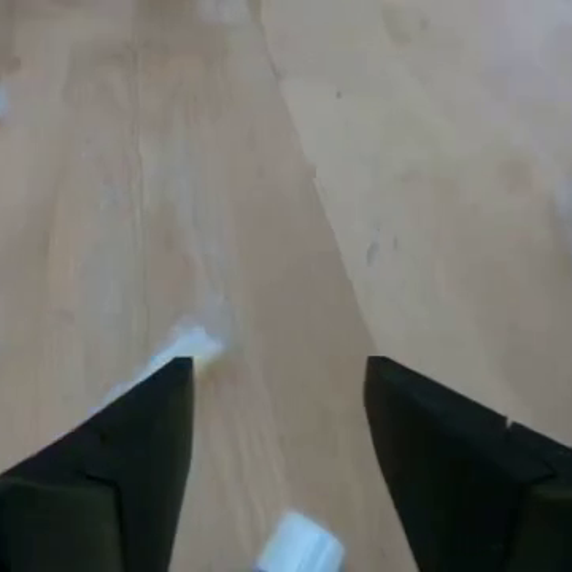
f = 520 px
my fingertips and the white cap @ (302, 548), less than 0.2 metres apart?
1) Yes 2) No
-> 1
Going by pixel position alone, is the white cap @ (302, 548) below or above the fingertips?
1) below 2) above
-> 1
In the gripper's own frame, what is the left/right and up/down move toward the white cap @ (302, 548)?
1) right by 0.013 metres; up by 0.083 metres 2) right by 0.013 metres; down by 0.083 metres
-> 2
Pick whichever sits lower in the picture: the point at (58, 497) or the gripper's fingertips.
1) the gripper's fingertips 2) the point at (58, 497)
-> 2
